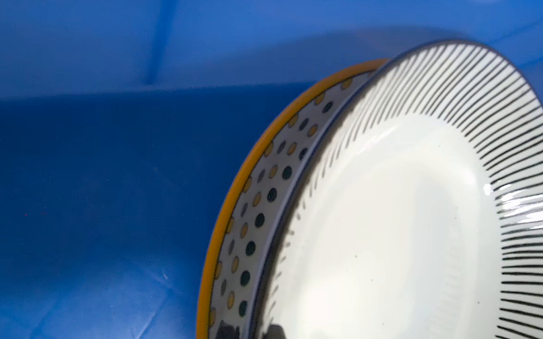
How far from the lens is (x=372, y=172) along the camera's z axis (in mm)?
136

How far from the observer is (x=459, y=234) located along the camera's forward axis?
0.177 m

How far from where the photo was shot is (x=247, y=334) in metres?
0.075

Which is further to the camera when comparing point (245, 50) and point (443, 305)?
point (443, 305)

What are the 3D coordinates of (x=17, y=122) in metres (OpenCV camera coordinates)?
(-0.096, -0.017, 0.111)

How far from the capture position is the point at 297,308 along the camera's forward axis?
12.1 centimetres

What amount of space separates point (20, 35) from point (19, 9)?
13 mm

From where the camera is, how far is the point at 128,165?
12.7 cm

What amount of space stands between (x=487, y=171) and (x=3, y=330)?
226mm

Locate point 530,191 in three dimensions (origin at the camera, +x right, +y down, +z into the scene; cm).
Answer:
(13.2, 1.0, 17.3)

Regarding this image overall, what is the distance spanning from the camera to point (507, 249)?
18.4cm

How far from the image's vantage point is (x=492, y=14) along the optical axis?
12.0 cm

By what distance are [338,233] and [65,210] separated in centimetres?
10.9

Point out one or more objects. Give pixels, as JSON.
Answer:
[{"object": "dotted plate", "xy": [258, 198]}]

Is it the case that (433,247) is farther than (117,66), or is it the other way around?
(433,247)

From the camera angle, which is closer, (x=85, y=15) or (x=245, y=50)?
(x=85, y=15)

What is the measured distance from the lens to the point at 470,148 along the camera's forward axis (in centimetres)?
16.4

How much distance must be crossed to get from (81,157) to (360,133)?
0.110 metres
